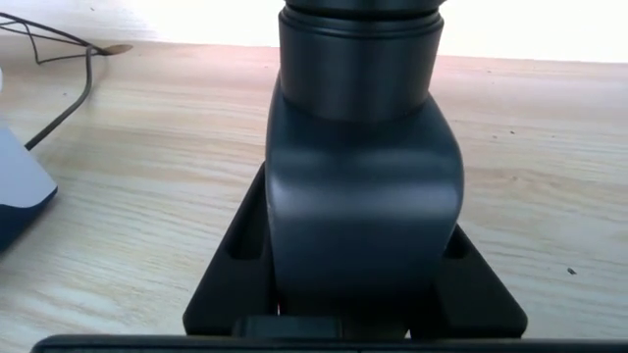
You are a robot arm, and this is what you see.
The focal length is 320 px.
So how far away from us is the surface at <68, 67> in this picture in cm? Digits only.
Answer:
37.7
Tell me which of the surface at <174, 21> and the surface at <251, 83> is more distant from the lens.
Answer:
surface at <174, 21>
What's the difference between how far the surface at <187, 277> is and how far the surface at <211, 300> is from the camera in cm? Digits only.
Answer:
8.3
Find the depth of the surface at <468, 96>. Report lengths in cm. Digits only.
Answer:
25.4
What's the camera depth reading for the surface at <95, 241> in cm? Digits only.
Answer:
17.1
